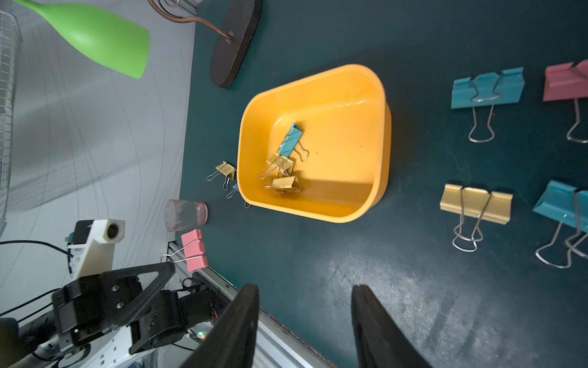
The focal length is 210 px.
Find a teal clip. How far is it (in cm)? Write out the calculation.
Pixel: (290, 140)
Endpoints: (281, 155), (298, 127)
Apparent size = √((298 − 281)² + (155 − 127)²) = 33 px
Physical size ≈ 5.1 cm
Depth = focal length × physical size ÷ apparent size = 210 × 5.1 ÷ 33 = 32.5 cm
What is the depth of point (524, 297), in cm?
17.7
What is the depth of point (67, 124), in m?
0.498
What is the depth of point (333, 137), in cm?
30.7
